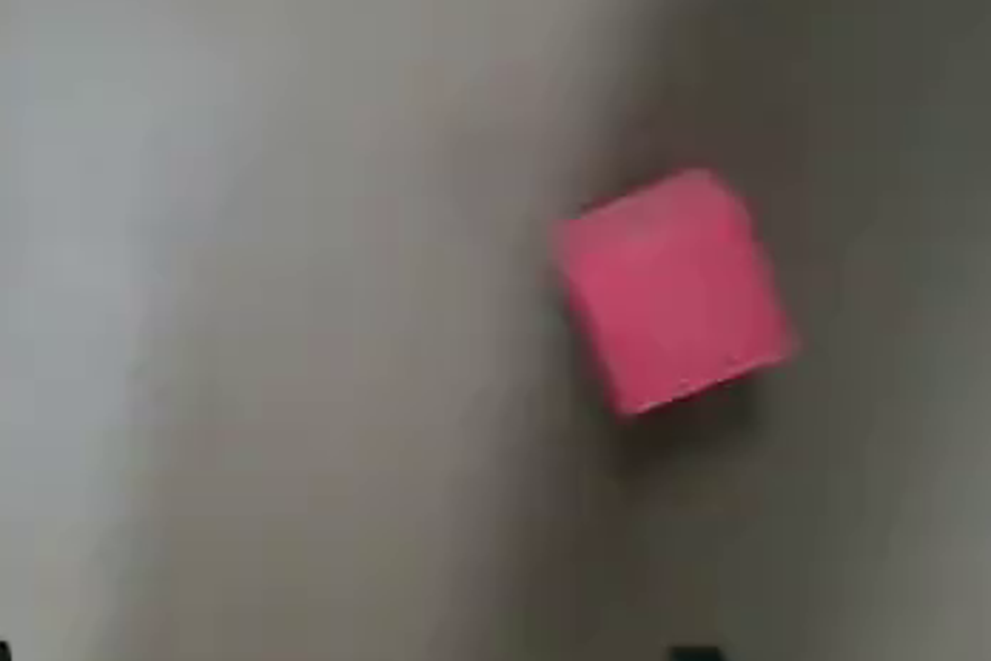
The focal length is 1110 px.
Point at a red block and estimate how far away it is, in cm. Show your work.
Location: (667, 274)
Edges: (635, 193), (711, 387)
Span in the image = sqrt((711 - 635)^2 + (387 - 193)^2) = 208 px
Actual span ≈ 7.3 cm
Depth = focal length * actual span / span in the image = 1110 * 7.3 / 208 = 39.0 cm
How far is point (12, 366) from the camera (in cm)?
45.0
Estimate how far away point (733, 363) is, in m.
0.369
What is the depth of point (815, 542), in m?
0.448
